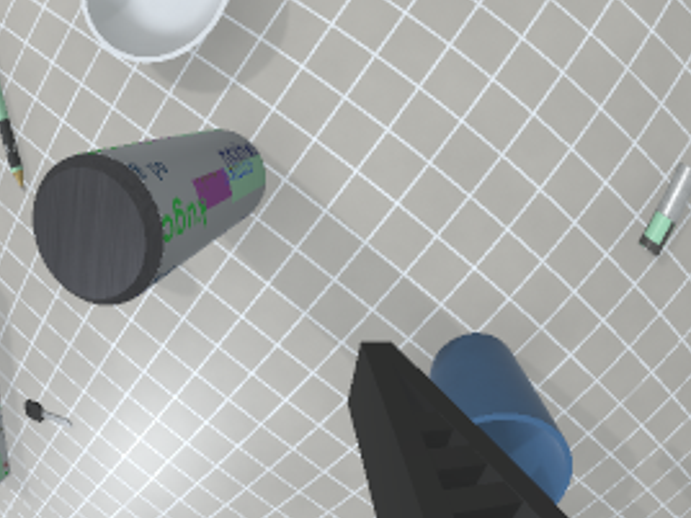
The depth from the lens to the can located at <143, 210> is 147mm.
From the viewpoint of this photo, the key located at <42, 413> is 349mm away.
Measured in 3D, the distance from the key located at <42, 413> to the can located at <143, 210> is 303mm.
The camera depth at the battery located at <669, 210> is 242mm.
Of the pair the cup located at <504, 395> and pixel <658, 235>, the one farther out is pixel <658, 235>.
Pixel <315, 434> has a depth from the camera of 320mm.
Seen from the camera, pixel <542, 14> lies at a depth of 234mm.
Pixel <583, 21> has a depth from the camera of 233mm.
